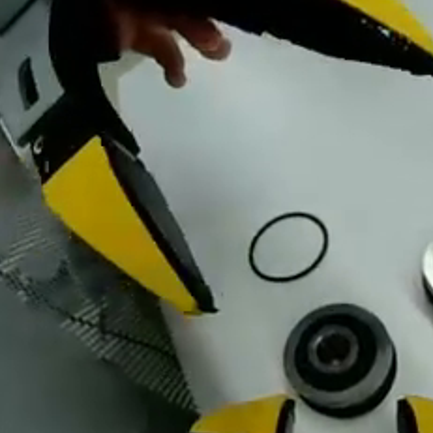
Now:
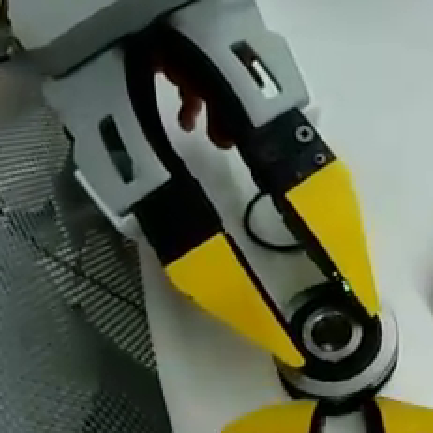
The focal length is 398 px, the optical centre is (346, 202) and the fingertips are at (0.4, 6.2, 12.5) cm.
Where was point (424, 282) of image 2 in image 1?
[413, 290]
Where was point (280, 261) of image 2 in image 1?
[281, 291]
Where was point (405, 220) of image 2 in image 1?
[387, 243]
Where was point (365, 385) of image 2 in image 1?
[374, 390]
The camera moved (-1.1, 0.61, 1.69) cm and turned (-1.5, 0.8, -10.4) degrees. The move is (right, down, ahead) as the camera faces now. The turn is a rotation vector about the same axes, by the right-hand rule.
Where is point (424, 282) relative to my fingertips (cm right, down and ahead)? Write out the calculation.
Match in image 1: (413, 290)
Lens distortion: small
Without the rotation = (413, 290) rotated by (1.5, -0.8, 10.4) degrees = (391, 289)
Shift in x = 391 - 424 = -33 px
Pixels from centre = 391 - 346 = 45 px
Depth = (focal length * move right - pixels from centre * move ahead) / shift = (398 * (-1.1) - 45 * 1.69) / (-33) = (-437.8 - 76.05) / (-33) = -513.85 / (-33) = 15.6 cm
Right of the camera = (x - centre x) * depth / focal length = (424 - 346) * 15.6 / 398 = 3.1 cm
Down from the camera = (y - centre y) * depth / focal length = (282 - 202) * 15.6 / 398 = 3.1 cm
Offset = (right, down, depth) - fingertips = (3.1, 3.1, 15.6) - (0.4, 6.2, 12.5) = (2.7, -3.1, 3.1) cm
If I closed now, would that point be between the fingertips? no
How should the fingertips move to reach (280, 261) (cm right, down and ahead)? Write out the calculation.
Match in image 1: (281, 291)
Lens distortion: small
Without the rotation = (281, 291) rotated by (1.5, -0.8, 10.4) degrees = (262, 267)
Shift in x = 262 - 280 = -18 px
Pixels from centre = 262 - 346 = -84 px
Depth = (focal length * move right - pixels from centre * move ahead) / shift = (398 * (-1.1) - (-84) * 1.69) / (-18) = (-437.8 - (-141.96)) / (-18) = -295.84 / (-18) = 16.4 cm
Right of the camera = (x - centre x) * depth / focal length = (280 - 346) * 16.4 / 398 = -2.7 cm
Down from the camera = (y - centre y) * depth / focal length = (261 - 202) * 16.4 / 398 = 2.4 cm
Offset = (right, down, depth) - fingertips = (-2.7, 2.4, 16.4) - (0.4, 6.2, 12.5) = (-3.1, -3.8, 3.9) cm
If I closed now, would that point be between the fingertips? no
